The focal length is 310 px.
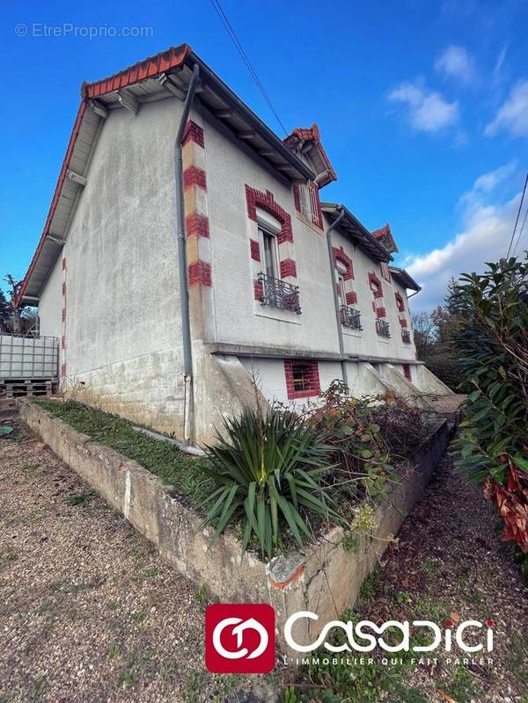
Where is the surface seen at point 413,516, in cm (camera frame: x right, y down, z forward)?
(167, 184, 351)

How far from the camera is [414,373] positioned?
46.8ft

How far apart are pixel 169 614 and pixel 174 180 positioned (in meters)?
5.66

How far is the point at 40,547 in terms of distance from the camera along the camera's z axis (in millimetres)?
3082

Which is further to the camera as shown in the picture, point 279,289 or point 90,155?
point 90,155

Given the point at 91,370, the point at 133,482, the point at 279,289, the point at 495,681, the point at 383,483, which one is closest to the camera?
the point at 495,681

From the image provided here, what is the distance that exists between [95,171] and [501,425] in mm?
9439

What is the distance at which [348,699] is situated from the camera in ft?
5.49

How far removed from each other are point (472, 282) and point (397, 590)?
2.48 metres

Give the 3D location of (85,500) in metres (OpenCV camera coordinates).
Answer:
(-2.21, 1.85, 3.89)

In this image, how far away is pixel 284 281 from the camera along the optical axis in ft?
22.0

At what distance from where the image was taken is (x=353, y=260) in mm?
10648

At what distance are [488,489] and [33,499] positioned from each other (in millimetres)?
4890

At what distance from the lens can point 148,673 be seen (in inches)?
72.9

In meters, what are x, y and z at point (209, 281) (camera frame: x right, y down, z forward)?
(-0.82, -1.06, 4.75)

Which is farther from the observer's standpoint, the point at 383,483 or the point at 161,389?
the point at 161,389

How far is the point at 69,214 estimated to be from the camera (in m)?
9.20

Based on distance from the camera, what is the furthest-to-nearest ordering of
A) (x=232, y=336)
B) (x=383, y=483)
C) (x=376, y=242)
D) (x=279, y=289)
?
(x=376, y=242) → (x=279, y=289) → (x=232, y=336) → (x=383, y=483)

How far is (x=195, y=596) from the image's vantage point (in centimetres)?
237

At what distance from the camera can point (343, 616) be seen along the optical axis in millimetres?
2178

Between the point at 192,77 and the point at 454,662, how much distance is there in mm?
6815

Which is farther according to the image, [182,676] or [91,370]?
[91,370]

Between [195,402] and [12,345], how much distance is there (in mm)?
8330
